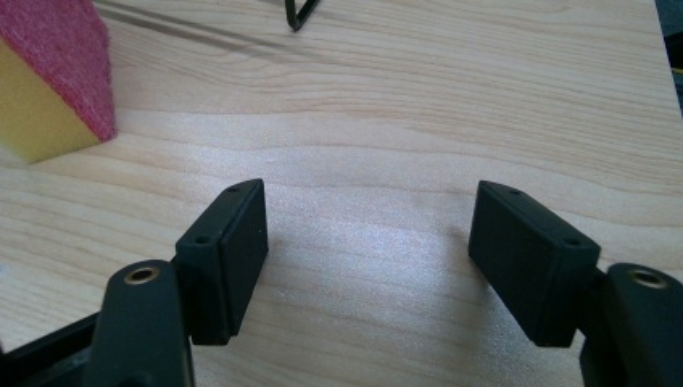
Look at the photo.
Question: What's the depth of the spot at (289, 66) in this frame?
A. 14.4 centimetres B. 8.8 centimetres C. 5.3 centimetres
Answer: A

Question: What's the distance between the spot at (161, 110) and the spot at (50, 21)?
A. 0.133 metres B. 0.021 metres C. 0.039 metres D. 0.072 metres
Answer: C

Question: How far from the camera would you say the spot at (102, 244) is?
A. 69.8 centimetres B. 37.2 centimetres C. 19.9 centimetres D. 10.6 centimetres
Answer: D

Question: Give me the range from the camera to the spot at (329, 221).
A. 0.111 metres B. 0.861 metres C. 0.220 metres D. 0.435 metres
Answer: A

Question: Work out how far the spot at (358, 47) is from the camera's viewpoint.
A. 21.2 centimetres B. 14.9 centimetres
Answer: B

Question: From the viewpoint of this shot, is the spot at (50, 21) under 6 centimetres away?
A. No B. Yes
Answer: A

